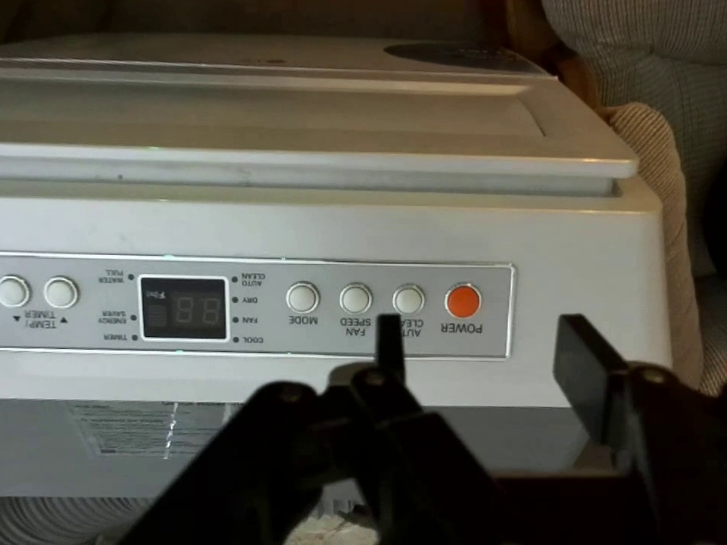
For this image, determine the depth of the round orange button seen at x=463, y=300. Reply in plain English.
Somewhere near 26.9 centimeters.

So how far away from us is point x=506, y=185 in this picture? Reply in plain English.
Looks like 26.9 centimeters.

What is the depth value of the dark rectangular display seen at x=185, y=307? Reply in plain English.
Depth: 27.1 centimeters.

what depth is the small round white buttons seen at x=303, y=298 at
Reply in plain English.
26.9 centimeters from the camera.

please estimate depth for point x=425, y=376
Reply in plain English.
Point x=425, y=376 sits about 27.7 centimeters away.

distance the round orange button seen at x=463, y=300 and the small round white buttons seen at x=303, y=298
Reply in plain English.
Approximately 7.7 centimeters.

Looking at this photo, what's the depth of point x=471, y=308? Reply in plain English.
Depth: 26.9 centimeters.

What's the depth of point x=317, y=217 in this frame? Reply in plain English.
Point x=317, y=217 sits about 26.2 centimeters away.

